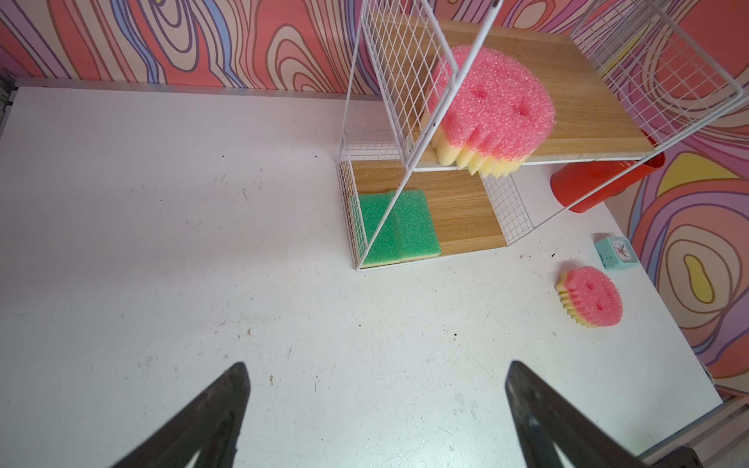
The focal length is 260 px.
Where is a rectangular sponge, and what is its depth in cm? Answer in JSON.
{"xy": [407, 241], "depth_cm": 41.9}
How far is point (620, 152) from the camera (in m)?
0.267
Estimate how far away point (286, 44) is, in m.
0.486
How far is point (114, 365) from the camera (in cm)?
29.9
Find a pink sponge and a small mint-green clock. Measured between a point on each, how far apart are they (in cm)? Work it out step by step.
Pink sponge: pixel (589, 295), depth ~ 45.8 cm
Small mint-green clock: pixel (614, 249), depth ~ 53.1 cm
Offset in the image plane ~ 13.2 cm
Depth offset = 53.1 - 45.8 = 7.3 cm
Distance = sqrt(offset in the image plane**2 + depth offset**2) = sqrt(13.2**2 + 7.3**2) = 15.1 cm
